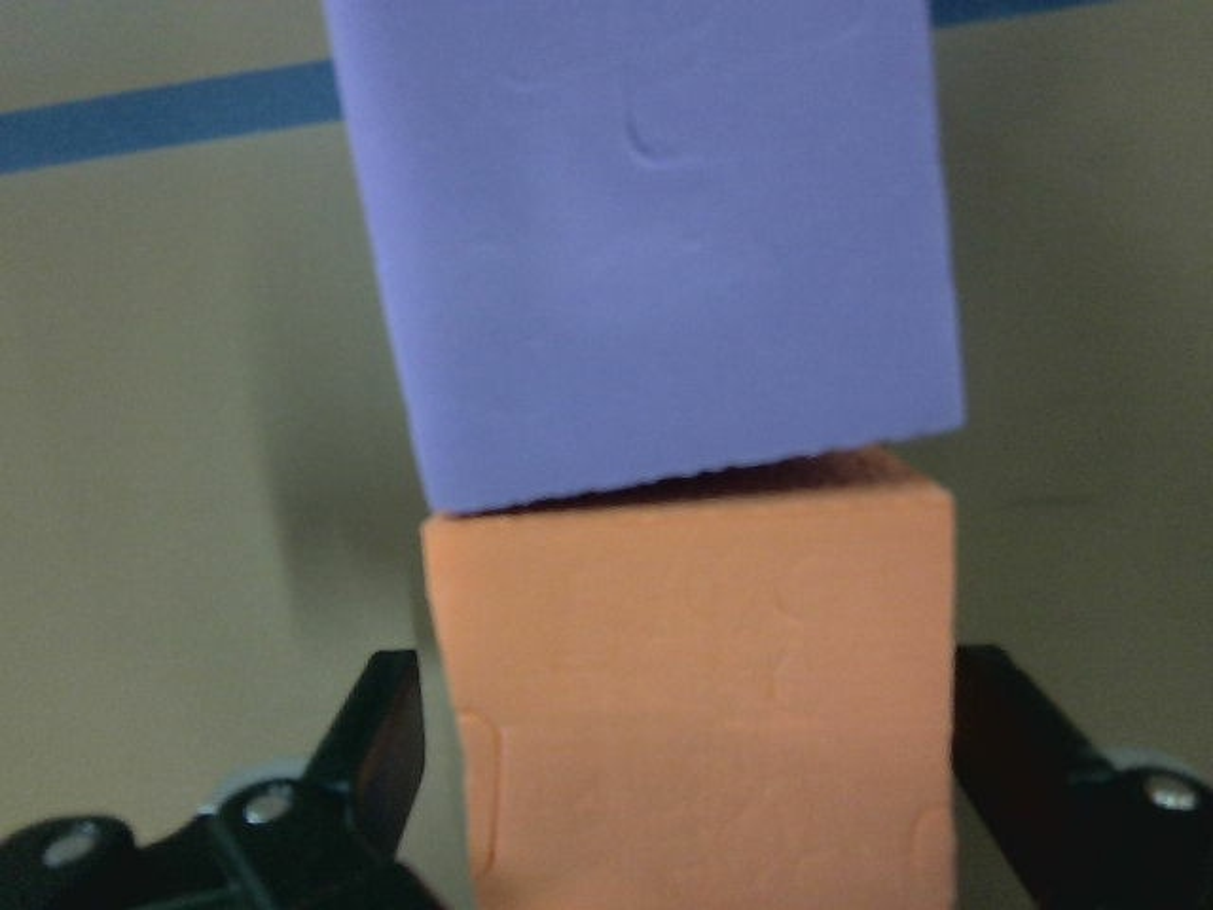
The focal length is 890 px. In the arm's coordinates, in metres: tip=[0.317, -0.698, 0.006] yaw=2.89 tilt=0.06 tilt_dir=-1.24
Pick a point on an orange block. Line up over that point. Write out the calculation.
Orange block: pixel (704, 702)
Going straight down, the gripper lands at: (685, 667)
Offset right in the picture ≈ 0.001 m
Offset up in the picture ≈ 0.019 m (as if seen from straight overhead; perspective puts the point's pixel below the landing spot)
Picture right, in the arm's axes = (cos(yaw), sin(yaw)) = (cos(2.89), sin(2.89)) = (-0.969, 0.249)
Picture up, in the arm's axes = (-sin(yaw), cos(yaw)) = (-0.249, -0.969)
Move = offset right × picture right + offset up × picture up = 0.001 × (-0.969, 0.249) + 0.019 × (-0.249, -0.969) = (-0.006, -0.018) m
Goal = tip + move = (0.317, -0.698) + (-0.006, -0.018) = (0.311, -0.716) m
Length of the move = √((-0.006)² + (-0.018)²) = 0.019 m
Already lined up (within 0.02 m)? 0.019 < 0.02, so yes
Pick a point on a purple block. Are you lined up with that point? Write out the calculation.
Purple block: pixel (654, 228)
Going straight down, the gripper lands at: (685, 667)
Offset right in the picture ≈ -0.003 m
Offset up in the picture ≈ 0.072 m
Picture right, in the arm's axes = (cos(yaw), sin(yaw)) = (cos(2.89), sin(2.89)) = (-0.969, 0.249)
Picture up, in the arm's axes = (-sin(yaw), cos(yaw)) = (-0.249, -0.969)
Move = offset right × picture right + offset up × picture up = -0.003 × (-0.969, 0.249) + 0.072 × (-0.249, -0.969) = (-0.015, -0.071) m
Goal = tip + move = (0.317, -0.698) + (-0.015, -0.071) = (0.302, -0.769) m
Length of the move = √((-0.015)² + (-0.071)²) = 0.073 m
Lined up (within 0.02 m)? 0.073 ≥ 0.02, so no
